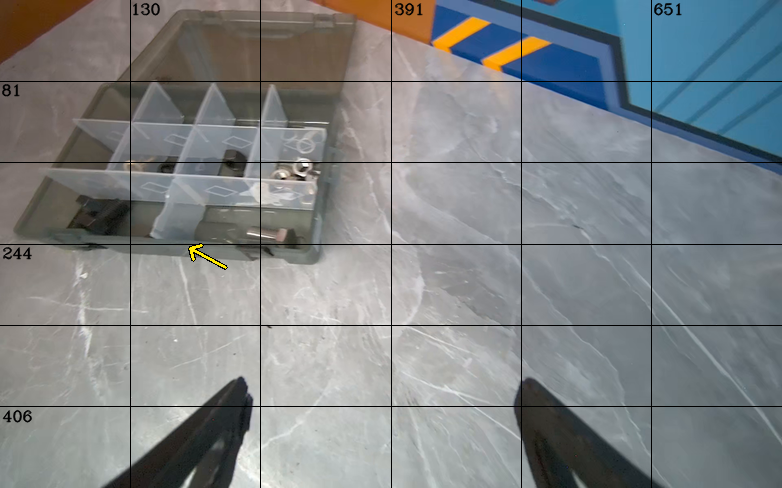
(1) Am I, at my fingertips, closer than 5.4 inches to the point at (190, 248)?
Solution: nope
